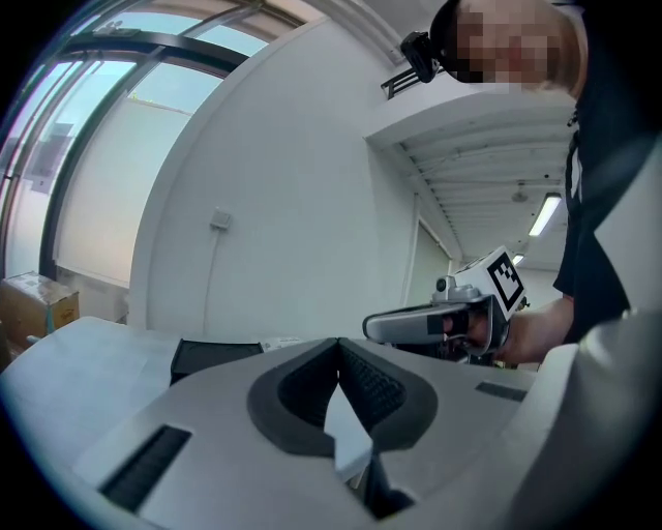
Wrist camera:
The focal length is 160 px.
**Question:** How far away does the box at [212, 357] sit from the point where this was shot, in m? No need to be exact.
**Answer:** 0.3m

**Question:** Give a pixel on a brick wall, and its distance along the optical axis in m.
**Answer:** not visible

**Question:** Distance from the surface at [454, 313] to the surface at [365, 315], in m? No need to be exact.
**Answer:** 1.3m

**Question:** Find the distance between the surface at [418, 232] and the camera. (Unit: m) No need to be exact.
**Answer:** 2.2m

